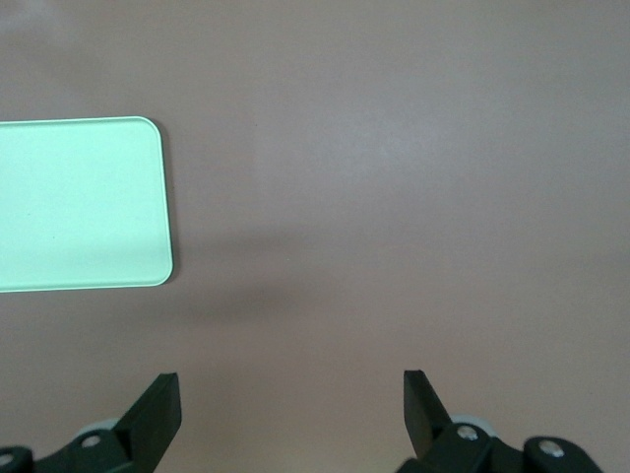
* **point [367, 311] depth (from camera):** 24.7 inches.
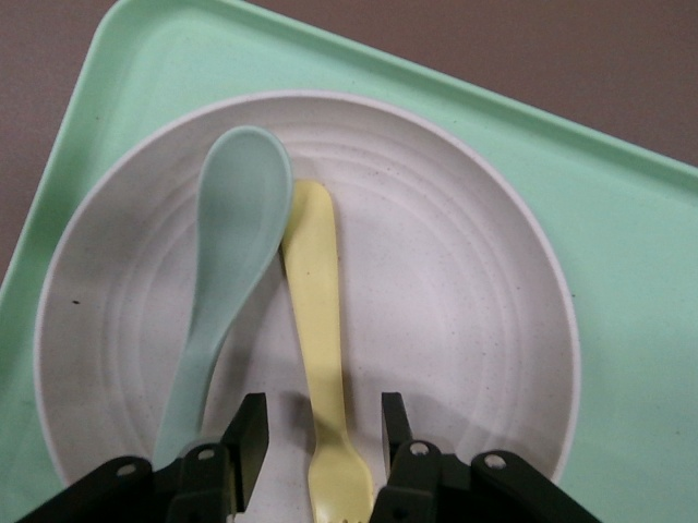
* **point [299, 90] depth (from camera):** 5.8 inches.
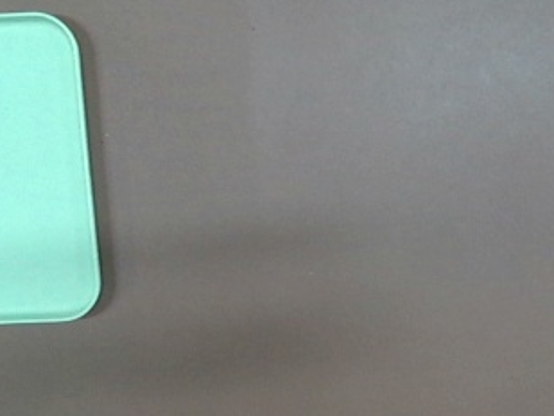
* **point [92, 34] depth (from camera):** 24.2 inches.
